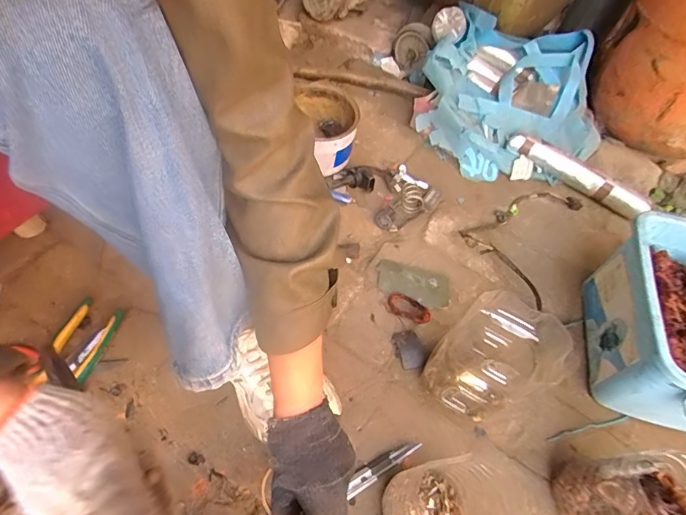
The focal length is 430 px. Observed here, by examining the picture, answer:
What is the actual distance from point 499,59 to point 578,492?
0.782 meters

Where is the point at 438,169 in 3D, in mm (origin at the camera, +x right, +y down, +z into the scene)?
(180, -168, 870)

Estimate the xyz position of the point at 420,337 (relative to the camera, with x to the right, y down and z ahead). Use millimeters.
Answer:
(114, 123, 665)

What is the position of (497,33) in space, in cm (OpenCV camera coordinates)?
(29.0, -42.7, 88.1)

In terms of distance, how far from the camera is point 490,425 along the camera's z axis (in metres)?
0.603

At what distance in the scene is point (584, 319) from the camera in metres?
0.705

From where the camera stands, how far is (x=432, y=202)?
31.49 inches

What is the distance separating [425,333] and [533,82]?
56.4cm

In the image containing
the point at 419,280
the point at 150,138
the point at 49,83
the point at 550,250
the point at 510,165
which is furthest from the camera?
the point at 510,165

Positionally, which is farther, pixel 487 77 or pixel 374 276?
pixel 487 77

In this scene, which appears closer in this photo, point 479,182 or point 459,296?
point 459,296

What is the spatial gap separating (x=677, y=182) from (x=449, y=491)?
792 mm

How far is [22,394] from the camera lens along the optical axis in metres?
0.231

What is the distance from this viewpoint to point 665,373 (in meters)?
0.515

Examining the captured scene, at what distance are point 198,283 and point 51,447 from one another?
133 millimetres

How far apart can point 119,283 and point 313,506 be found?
44.1cm

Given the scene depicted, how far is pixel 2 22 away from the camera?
0.191 m

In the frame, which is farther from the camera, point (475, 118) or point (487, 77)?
point (487, 77)

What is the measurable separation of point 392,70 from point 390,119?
0.659ft

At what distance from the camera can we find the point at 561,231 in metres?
0.817

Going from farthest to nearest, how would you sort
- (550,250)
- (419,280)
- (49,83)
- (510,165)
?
(510,165) → (550,250) → (419,280) → (49,83)

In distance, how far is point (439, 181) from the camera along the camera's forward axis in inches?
33.84

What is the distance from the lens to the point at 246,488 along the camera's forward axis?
514 millimetres
